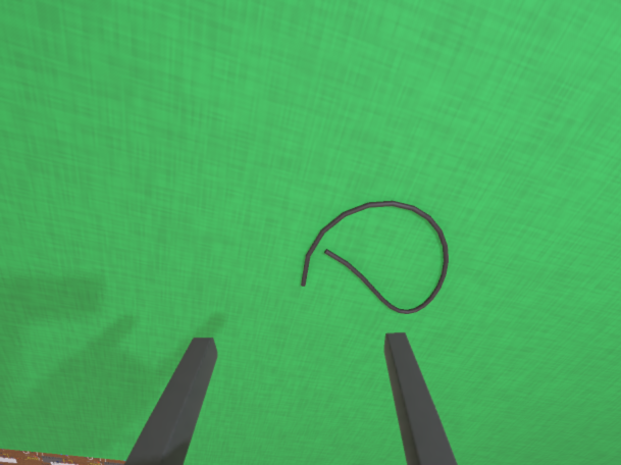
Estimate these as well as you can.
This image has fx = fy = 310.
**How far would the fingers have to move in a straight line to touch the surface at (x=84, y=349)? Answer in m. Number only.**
0.360

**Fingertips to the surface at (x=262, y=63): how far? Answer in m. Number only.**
0.187

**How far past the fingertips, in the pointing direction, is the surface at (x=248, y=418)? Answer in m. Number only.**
0.166

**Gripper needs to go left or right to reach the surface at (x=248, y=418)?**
left

